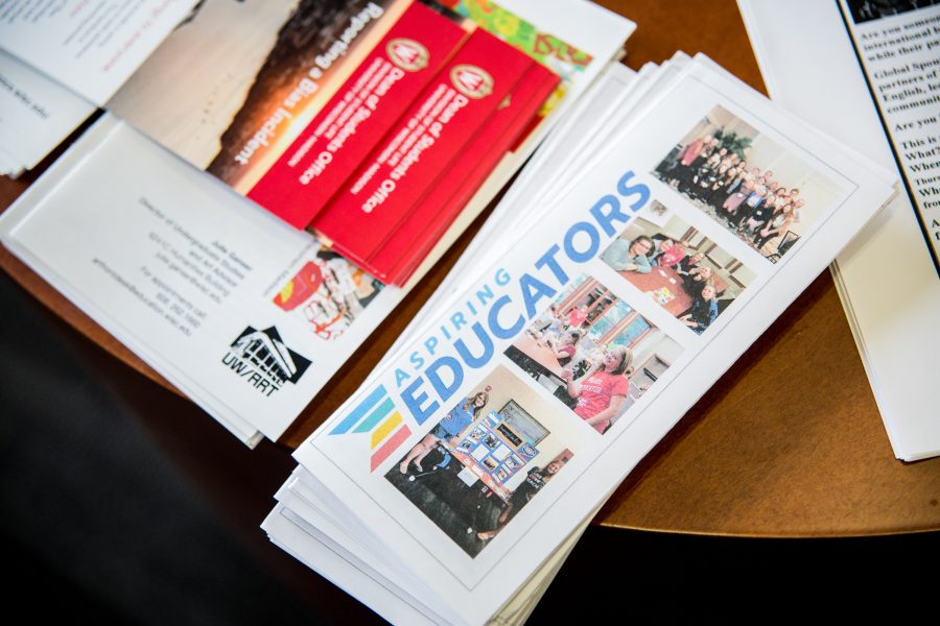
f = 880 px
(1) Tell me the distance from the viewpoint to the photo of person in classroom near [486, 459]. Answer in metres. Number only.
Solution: 0.308
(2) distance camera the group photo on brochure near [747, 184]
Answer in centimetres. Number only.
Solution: 32.2
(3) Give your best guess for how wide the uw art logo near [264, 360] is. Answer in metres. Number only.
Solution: 0.030
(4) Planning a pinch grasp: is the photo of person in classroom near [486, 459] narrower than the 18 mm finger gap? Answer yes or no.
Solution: no
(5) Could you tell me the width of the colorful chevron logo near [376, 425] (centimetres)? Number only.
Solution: 2.6
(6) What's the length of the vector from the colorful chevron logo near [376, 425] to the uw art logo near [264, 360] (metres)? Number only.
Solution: 0.055
